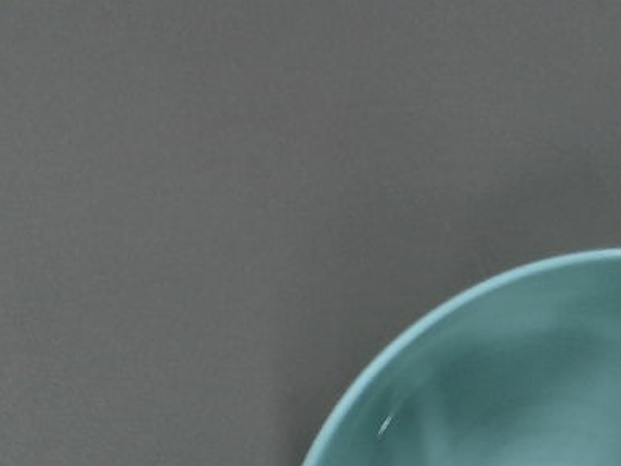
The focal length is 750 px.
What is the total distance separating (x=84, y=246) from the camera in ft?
0.547

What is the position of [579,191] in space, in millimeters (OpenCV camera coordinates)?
(61, -9, 168)

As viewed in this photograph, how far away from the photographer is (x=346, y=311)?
166 mm

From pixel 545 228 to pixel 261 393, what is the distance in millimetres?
73

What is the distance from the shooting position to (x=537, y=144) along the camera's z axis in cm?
16.8

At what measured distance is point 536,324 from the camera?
0.159 m

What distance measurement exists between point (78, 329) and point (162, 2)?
0.244 ft

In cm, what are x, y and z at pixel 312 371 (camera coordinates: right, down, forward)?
(0.1, 3.0, 16.5)

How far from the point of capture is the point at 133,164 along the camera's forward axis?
0.168m

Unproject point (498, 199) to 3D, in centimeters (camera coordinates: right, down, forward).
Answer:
(4.2, -0.7, 16.8)

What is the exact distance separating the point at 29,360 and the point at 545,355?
11.2 cm

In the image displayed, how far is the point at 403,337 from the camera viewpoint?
0.515 feet

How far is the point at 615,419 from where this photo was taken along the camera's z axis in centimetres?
16.0

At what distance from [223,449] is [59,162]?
0.072 meters

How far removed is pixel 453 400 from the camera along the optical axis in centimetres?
16.1

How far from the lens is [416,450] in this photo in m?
0.160

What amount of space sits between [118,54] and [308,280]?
6.5cm
